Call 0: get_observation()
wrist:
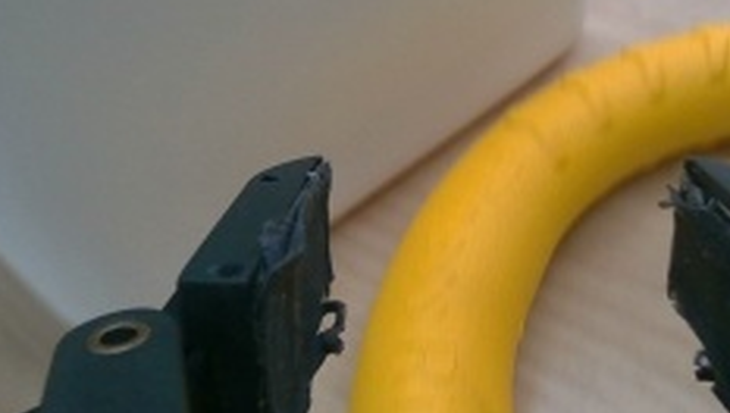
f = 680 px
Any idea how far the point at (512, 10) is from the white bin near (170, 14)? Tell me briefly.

Roughly 134 millimeters in a straight line.

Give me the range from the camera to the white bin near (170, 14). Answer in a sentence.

The white bin near (170, 14) sits about 172 millimeters away.

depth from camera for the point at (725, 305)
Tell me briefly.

Looks like 83 millimeters.

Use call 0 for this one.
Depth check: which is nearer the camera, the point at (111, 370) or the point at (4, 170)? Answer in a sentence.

The point at (111, 370) is closer to the camera.

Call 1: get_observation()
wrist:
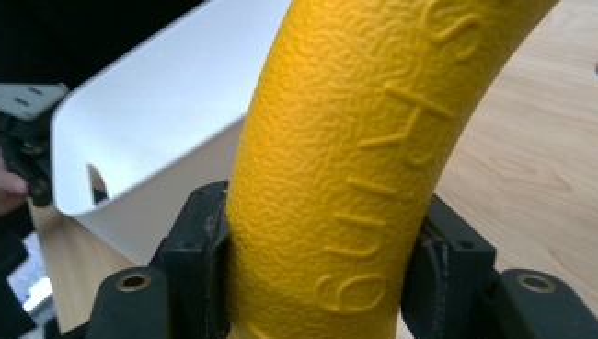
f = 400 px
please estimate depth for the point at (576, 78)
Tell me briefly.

358 millimeters, roughly.

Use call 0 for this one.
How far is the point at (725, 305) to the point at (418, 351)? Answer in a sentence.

It's about 89 millimeters.

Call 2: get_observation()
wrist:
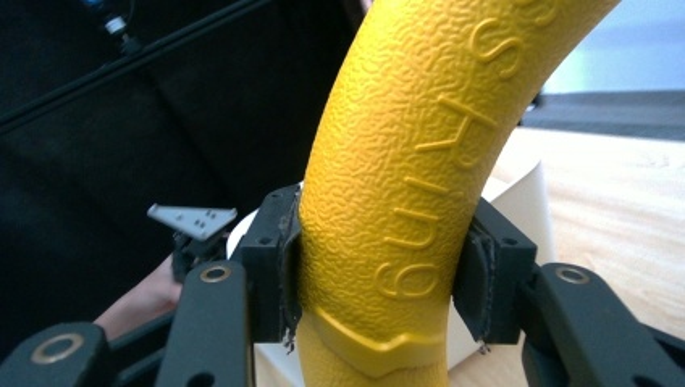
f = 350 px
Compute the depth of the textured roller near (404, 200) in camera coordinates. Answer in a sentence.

I'd estimate 67 millimeters.

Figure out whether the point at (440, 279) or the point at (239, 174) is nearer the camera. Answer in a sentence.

The point at (440, 279) sits closer.

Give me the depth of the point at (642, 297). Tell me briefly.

Close to 283 millimeters.

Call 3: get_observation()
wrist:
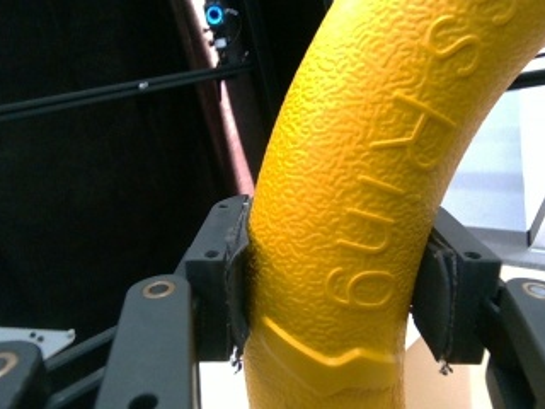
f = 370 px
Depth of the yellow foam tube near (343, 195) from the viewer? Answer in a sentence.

Its depth is about 66 millimeters.

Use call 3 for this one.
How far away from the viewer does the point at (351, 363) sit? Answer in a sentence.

I'd say 72 millimeters.

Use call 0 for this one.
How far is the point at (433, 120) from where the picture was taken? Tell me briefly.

About 255 millimeters from the camera.

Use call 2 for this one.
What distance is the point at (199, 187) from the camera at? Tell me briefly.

1295 millimeters, roughly.

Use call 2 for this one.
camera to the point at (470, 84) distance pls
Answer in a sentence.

It's about 61 millimeters away.

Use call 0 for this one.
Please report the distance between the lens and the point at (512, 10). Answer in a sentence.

It's about 253 millimeters away.

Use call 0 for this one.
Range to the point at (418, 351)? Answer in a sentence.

The camera is 163 millimeters from the point at (418, 351).

